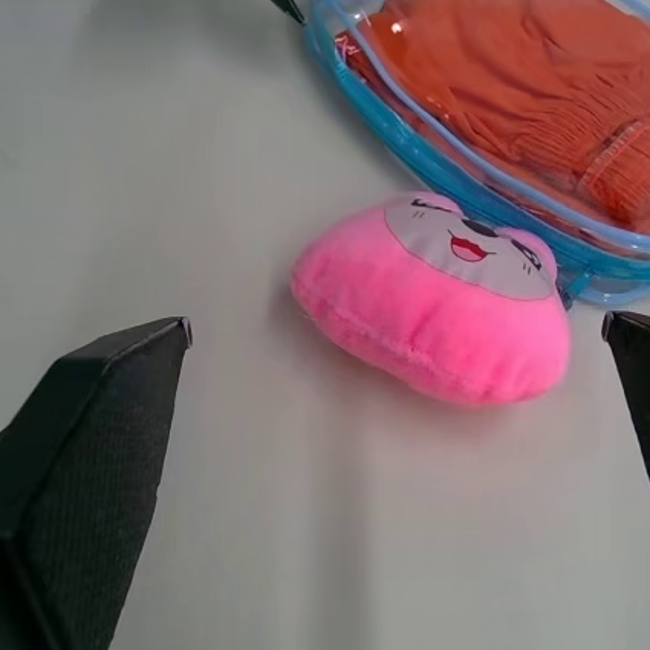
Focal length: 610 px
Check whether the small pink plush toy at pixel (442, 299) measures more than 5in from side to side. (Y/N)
N
